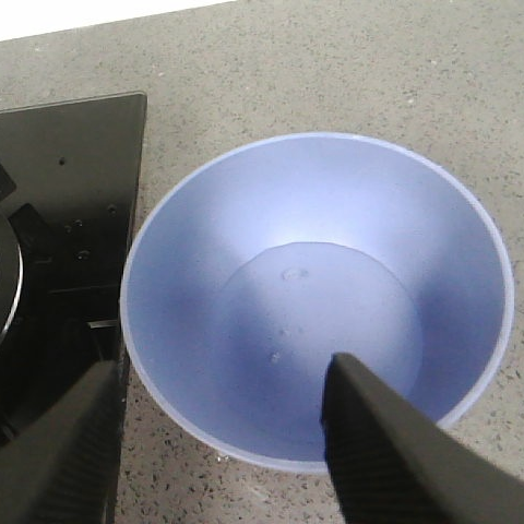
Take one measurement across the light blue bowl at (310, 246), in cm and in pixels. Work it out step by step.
Physical size ≈ 14.6 cm
Edges: (133, 363), (497, 230)
Size in pixels = sqrt((497 - 133)^2 + (363 - 230)^2) = 388 px
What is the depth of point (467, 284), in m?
0.212
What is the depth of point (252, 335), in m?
0.270
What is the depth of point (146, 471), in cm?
25.2
